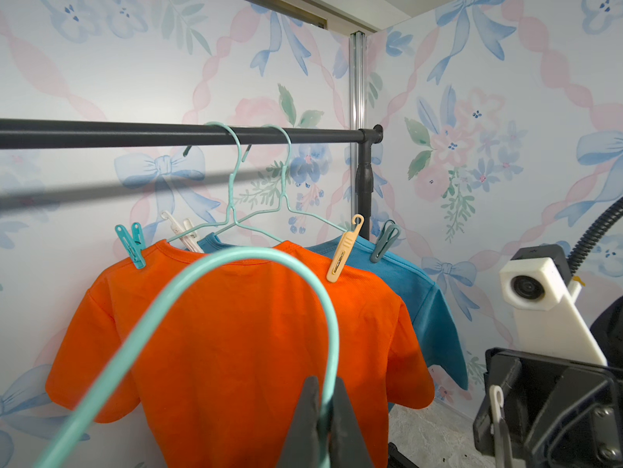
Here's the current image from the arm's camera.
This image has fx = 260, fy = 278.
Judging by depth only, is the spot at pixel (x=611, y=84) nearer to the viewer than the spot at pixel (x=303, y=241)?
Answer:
yep
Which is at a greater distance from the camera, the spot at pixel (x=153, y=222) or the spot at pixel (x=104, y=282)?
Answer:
spot at pixel (x=153, y=222)
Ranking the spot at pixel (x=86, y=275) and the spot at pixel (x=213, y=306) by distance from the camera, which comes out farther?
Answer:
spot at pixel (x=86, y=275)
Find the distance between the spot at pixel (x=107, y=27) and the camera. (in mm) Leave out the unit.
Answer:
406
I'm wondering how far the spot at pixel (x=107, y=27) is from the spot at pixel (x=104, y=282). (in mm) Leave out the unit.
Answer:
349
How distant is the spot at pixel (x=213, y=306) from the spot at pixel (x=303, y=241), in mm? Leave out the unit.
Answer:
405
